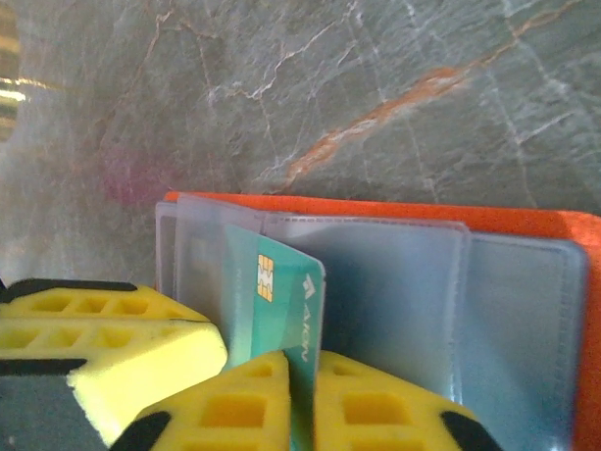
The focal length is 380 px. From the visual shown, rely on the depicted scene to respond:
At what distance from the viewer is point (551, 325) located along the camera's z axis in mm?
65

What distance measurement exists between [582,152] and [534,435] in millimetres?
51

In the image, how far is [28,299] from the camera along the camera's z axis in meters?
0.119

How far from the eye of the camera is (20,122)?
1.070 ft

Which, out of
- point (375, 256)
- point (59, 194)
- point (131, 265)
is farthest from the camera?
point (59, 194)

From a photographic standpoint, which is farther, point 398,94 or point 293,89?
point 293,89

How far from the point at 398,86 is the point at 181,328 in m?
0.086

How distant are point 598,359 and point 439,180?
4.2cm

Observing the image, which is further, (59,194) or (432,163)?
(59,194)

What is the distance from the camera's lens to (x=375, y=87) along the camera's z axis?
0.091 meters

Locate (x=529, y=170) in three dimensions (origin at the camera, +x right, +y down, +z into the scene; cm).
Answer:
(4.2, -1.0, 7.0)

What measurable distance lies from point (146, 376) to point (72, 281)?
0.177ft

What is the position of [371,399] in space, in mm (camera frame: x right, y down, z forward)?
(13, 33, 72)

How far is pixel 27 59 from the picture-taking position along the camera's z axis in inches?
11.90

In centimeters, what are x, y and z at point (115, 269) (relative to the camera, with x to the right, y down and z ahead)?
(-9.7, 2.3, 20.0)

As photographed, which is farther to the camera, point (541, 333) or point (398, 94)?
point (398, 94)

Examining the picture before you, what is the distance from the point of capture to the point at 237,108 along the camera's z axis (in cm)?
12.7

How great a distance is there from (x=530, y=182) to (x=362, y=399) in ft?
0.168

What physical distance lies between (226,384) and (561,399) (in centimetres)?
6.0

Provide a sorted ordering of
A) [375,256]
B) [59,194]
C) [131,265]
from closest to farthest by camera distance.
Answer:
1. [375,256]
2. [131,265]
3. [59,194]

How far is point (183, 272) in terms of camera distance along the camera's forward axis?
14.3 centimetres

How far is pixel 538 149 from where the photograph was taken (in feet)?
0.225

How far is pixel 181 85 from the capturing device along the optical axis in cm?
15.0
